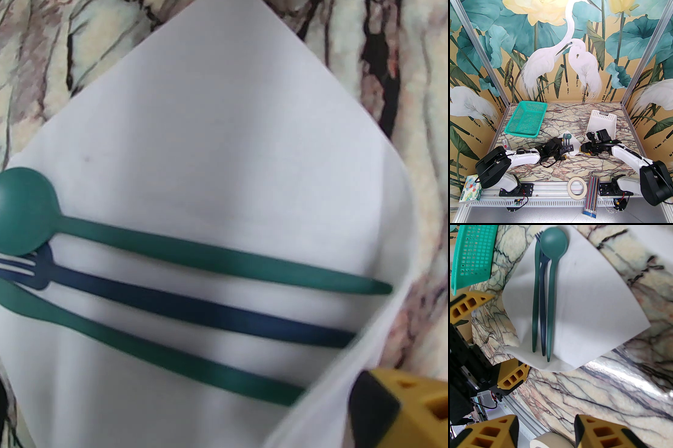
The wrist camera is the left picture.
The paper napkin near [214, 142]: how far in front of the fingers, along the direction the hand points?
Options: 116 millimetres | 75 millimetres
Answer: 75 millimetres
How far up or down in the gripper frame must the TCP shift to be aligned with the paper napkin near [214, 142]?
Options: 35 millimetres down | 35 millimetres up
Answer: 35 millimetres up
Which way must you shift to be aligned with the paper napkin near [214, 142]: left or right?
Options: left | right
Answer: right
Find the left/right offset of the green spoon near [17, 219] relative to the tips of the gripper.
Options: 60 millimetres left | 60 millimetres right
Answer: 60 millimetres left
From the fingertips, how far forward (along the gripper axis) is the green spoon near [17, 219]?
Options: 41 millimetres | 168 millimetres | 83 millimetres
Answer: 83 millimetres
